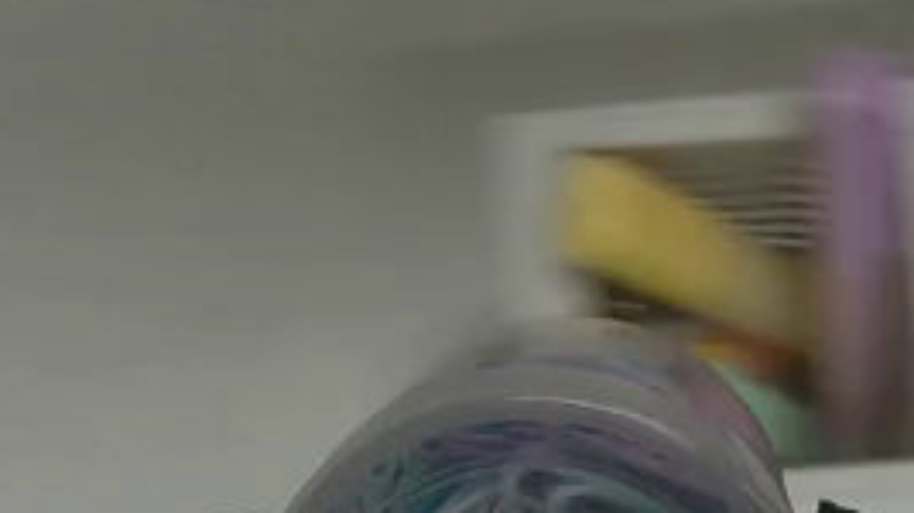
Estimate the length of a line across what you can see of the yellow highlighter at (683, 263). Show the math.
Actual size ~ 2.3 cm
Opposite edges: (666, 306), (705, 211)
Size in pixels = sqrt((705 - 666)**2 + (306 - 211)**2) = 103 px
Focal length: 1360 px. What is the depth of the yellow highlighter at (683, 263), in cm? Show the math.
Depth = focal length * actual size / size in pixels = 1360 * 2.3 / 103 = 30.4 cm
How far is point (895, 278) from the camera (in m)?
0.30
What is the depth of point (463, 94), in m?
0.44
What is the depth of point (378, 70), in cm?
44.4
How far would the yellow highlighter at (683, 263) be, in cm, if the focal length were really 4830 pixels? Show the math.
Depth = focal length * actual size / size in pixels = 4830 * 2.3 / 103 = 107.9 cm
